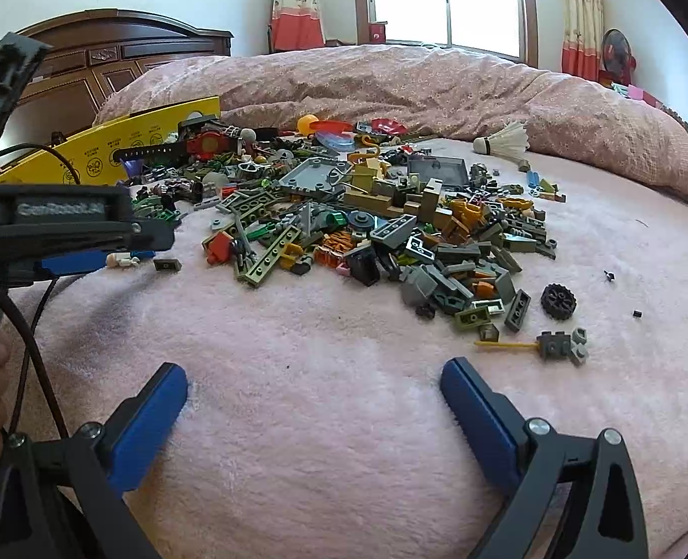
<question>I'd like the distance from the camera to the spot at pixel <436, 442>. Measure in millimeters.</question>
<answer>around 87 mm</answer>
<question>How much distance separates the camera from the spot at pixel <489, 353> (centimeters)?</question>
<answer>around 11.7 cm</answer>
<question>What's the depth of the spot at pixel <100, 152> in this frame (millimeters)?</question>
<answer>around 290 mm</answer>
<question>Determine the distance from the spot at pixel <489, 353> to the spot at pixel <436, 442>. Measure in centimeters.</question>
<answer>around 4.8 cm</answer>
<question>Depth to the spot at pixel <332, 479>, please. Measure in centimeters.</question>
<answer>around 7.9 cm</answer>
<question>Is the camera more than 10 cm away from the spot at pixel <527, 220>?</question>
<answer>yes</answer>
